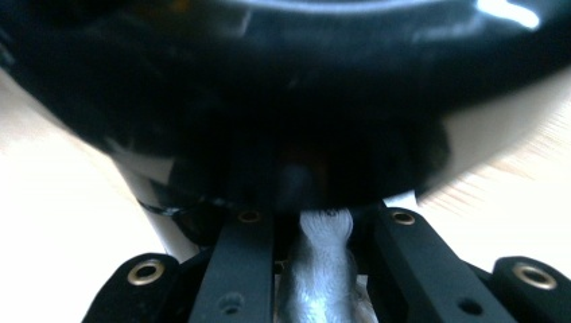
camera to the pale upright post located at (323,268) longer than camera to the spot at pixel (516,201)? (yes/no)
No
Could you estimate how far the spot at pixel (225,233) is from the camera?
Roughly 0.067 m
is the camera less than 0.032 m away from the spot at pixel (321,216)
(yes/no)
No
